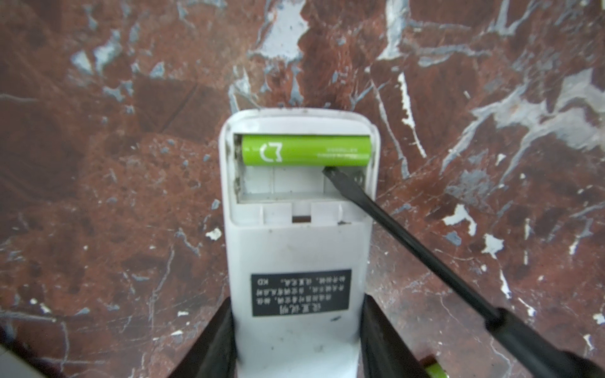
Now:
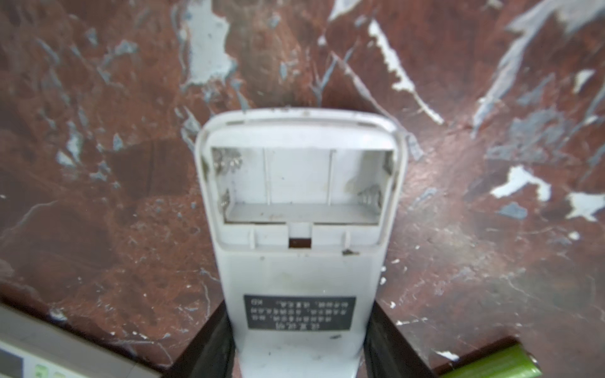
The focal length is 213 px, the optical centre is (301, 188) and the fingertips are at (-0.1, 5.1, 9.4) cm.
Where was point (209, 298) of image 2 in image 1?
[169, 268]
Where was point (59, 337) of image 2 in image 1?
out of view
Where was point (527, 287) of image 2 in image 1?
[451, 307]
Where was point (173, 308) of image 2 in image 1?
[115, 273]
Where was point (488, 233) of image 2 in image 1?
[435, 252]
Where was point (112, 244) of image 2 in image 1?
[80, 172]
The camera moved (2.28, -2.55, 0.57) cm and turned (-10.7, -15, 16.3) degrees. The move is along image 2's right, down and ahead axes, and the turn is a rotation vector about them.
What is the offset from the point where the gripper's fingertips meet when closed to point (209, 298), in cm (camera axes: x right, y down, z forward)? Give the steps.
Match in image 1: (169, 268)
Lens distortion: small
With the camera's turn undone = (169, 268) rotated by (10.7, 15, -16.3) degrees = (259, 241)
Shift in y = 241 - 298 = -57 px
Pixels from centre = 241 - 188 = 53 px
Depth = (focal length · move down - pixels from centre · move ahead) / shift = (213 · (-2.55) - 53 · 0.57) / (-57) = (-543.15 - 30.21) / (-57) = -573.36 / (-57) = 10.1 cm
Right of the camera ≈ -4.4 cm
Down from the camera ≈ 4.9 cm
From the fingertips = (right, down, depth) - fingertips = (-4.4, 4.9, 10.1) - (-0.1, 5.1, 9.4) = (-4.3, -0.2, 0.7) cm
Between the fingers? maybe
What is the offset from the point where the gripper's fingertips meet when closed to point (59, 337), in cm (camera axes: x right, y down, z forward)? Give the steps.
Match in image 1: out of view, so can't triangulate
Depth by eye ≈ 12.1 cm
Right of the camera ≈ -13.9 cm
Down from the camera ≈ 8.0 cm
From the fingertips = (right, down, depth) - fingertips = (-13.9, 8.0, 12.1) - (-0.1, 5.1, 9.4) = (-13.8, 2.9, 2.7) cm
Between the fingers? no
